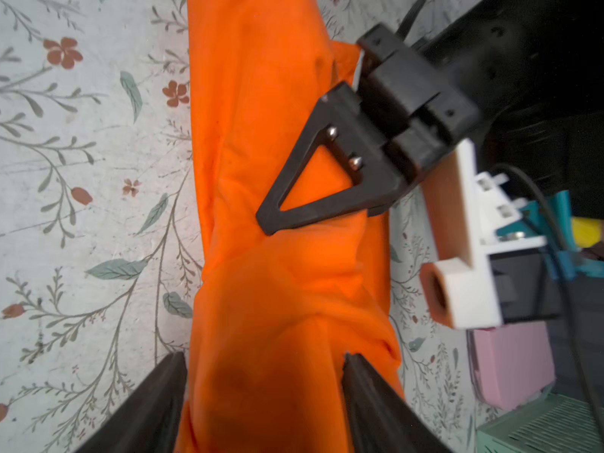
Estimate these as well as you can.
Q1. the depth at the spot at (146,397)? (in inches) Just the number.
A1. 2.5

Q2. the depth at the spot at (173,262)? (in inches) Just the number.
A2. 6.3

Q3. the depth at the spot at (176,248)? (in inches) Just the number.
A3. 6.3

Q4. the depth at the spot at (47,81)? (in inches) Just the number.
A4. 5.0

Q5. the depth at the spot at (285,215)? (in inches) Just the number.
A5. 5.5

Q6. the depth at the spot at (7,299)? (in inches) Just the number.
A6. 4.4

